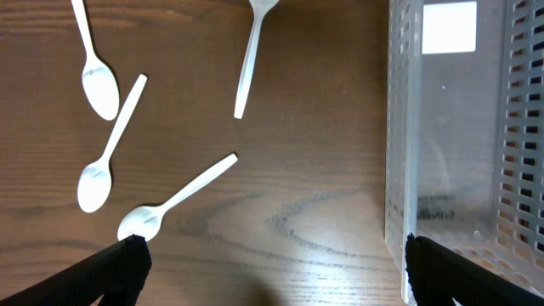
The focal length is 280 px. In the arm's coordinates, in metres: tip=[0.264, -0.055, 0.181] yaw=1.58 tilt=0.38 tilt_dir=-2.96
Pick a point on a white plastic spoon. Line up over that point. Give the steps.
White plastic spoon: at (99, 81)
Where the gripper would land: (285, 170)
Offset right in the picture ≈ -0.200 m
Offset up in the picture ≈ 0.093 m
Picture right, in the arm's axes = (cos(yaw), sin(yaw)) = (cos(1.58), sin(1.58)) = (-0.009, 1.000)
Picture up, in the arm's axes = (-sin(yaw), cos(yaw)) = (-1.000, -0.009)
Move = offset right × picture right + offset up × picture up = -0.200 × (-0.009, 1.000) + 0.093 × (-1.000, -0.009) = (-0.091, -0.201) m
New position = tip + move = (0.264, -0.055) + (-0.091, -0.201) = (0.173, -0.256) m
Length of the move = √((-0.091)² + (-0.201)²) = 0.221 m
Lined up to begin with (within 0.02 m)? 0.221 ≥ 0.02, so no
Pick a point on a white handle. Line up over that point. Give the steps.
White handle: at (129, 105)
Where the gripper would land: (285, 170)
Offset right in the picture ≈ -0.167 m
Offset up in the picture ≈ 0.067 m
Picture right, in the arm's axes = (cos(yaw), sin(yaw)) = (cos(1.58), sin(1.58)) = (-0.009, 1.000)
Picture up, in the arm's axes = (-sin(yaw), cos(yaw)) = (-1.000, -0.009)
Move = offset right × picture right + offset up × picture up = -0.167 × (-0.009, 1.000) + 0.067 × (-1.000, -0.009) = (-0.065, -0.168) m
New position = tip + move = (0.264, -0.055) + (-0.065, -0.168) = (0.199, -0.223) m
Length of the move = √((-0.065)² + (-0.168)²) = 0.180 m
Lined up to begin with (within 0.02 m)? 0.180 ≥ 0.02, so no
